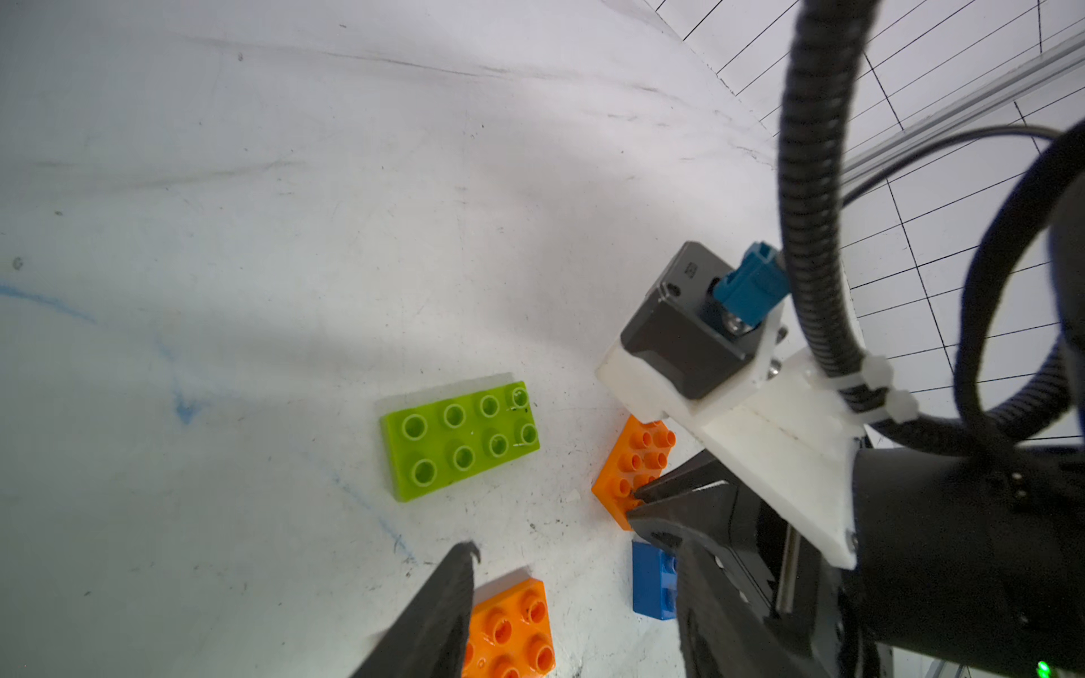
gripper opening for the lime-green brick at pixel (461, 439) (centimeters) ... 3
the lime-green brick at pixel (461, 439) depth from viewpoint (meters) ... 0.16
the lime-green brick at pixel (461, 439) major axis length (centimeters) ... 6
